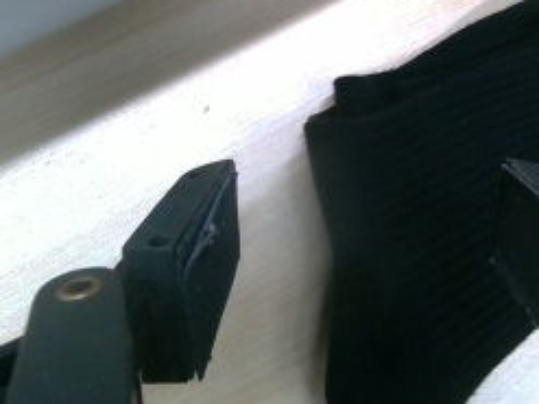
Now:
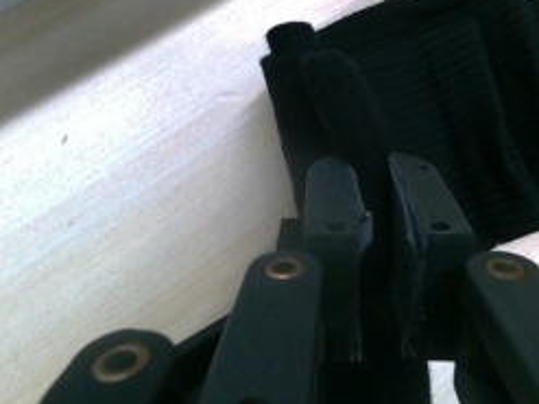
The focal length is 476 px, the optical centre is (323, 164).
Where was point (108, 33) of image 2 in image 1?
[248, 15]
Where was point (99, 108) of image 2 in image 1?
[236, 85]
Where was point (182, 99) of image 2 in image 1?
[315, 83]
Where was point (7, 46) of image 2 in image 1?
[156, 21]
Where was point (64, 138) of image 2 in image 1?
[202, 113]
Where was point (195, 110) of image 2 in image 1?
[327, 94]
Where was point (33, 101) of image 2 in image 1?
[176, 75]
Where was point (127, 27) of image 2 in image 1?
[267, 10]
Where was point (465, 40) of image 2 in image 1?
out of view
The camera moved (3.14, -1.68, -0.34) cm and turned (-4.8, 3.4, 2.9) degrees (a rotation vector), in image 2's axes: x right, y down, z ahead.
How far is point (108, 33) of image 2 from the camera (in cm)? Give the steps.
In image 1: (248, 15)
Lens distortion: small
With the camera's turn undone = (248, 15) rotated by (4.8, -3.4, -2.9) degrees = (207, -27)
Parallax in x = 207 − 108 = 99 px
Pixels from centre = 207 − 323 = -116 px
Depth = (focal length × move right − pixels from centre × move ahead) ÷ parallax = (476 × 3.14 − (-116) × (-0.34)) ÷ 99 = (1494.64 − 39.44) ÷ 99 = 1455.2 ÷ 99 = 14.7 cm
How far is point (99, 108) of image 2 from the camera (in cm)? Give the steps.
In image 1: (236, 85)
Lens distortion: small
With the camera's turn undone = (236, 85) rotated by (4.8, -3.4, -2.9) degrees = (200, 47)
Parallax in x = 200 − 99 = 101 px
Pixels from centre = 200 − 323 = -123 px
Depth = (focal length × move right − pixels from centre × move ahead) ÷ parallax = (476 × 3.14 − (-123) × (-0.34)) ÷ 101 = (1494.64 − 41.82) ÷ 101 = 1452.82 ÷ 101 = 14.4 cm
